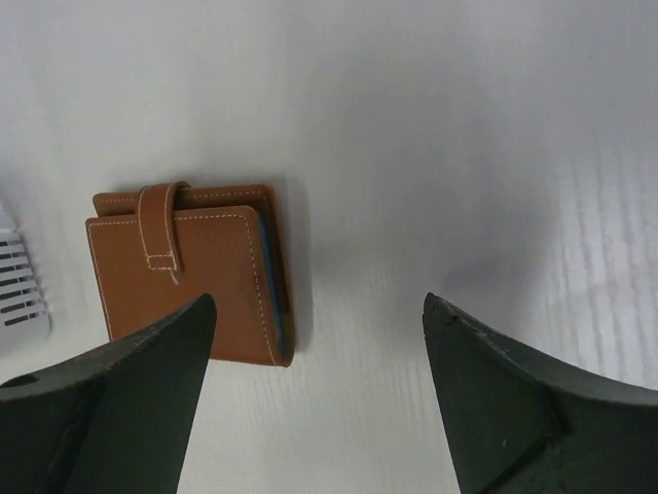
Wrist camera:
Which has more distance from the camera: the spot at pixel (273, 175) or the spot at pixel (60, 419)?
spot at pixel (273, 175)
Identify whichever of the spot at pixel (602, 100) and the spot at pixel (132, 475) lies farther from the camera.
spot at pixel (602, 100)
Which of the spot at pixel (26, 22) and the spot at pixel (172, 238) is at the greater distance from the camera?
spot at pixel (26, 22)
